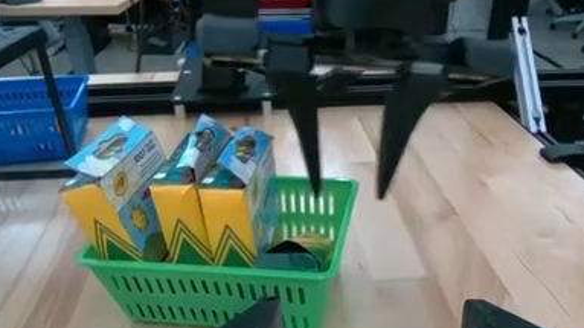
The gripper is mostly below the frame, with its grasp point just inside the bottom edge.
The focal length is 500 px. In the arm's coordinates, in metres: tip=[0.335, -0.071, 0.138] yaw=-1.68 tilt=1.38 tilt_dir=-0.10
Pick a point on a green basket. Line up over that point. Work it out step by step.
Green basket: pixel (221, 287)
Where the gripper would land: below the picture
Gap right in the picture ~ -0.074 m
Gap up in the picture ~ 0.140 m
Picture right, in the arm's axes = (cos(yaw), sin(yaw)) = (cos(-1.68), sin(-1.68)) = (-0.109, -0.994)
Picture up, in the arm's axes = (-sin(yaw), cos(yaw)) = (0.994, -0.109)
Move = gap right * picture right + gap up * picture up = -0.074 * (-0.109, -0.994) + 0.140 * (0.994, -0.109) = (0.147, 0.058) m
Target = tip + move = (0.335, -0.071) + (0.147, 0.058) = (0.482, -0.013) m
Length of the move = sqrt(0.147**2 + 0.058**2) = 0.158 m
Already lined up (within 0.02 m)? 0.158 >= 0.02, so no
